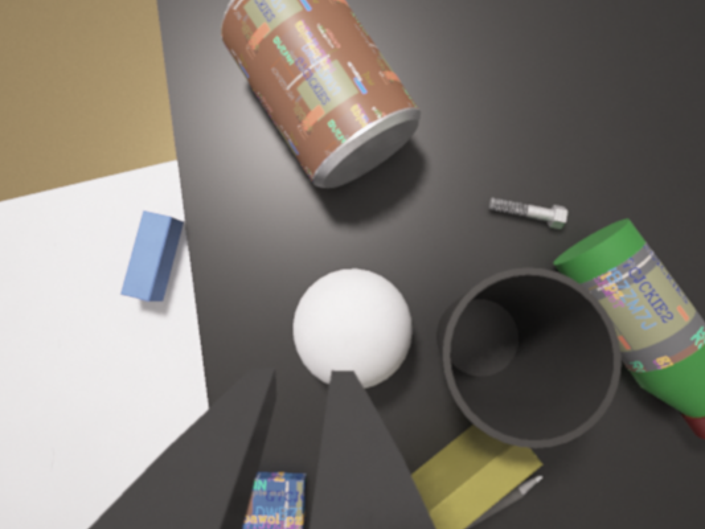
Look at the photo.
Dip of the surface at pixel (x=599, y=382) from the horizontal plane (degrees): 83°
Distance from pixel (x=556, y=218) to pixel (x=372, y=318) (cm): 13.9 centimeters
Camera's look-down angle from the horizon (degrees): 86°
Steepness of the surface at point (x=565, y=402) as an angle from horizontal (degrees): 83°
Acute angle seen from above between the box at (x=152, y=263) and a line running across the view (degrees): 77°
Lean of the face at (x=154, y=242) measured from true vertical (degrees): 90°
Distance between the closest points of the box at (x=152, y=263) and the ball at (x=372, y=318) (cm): 9.0 centimeters
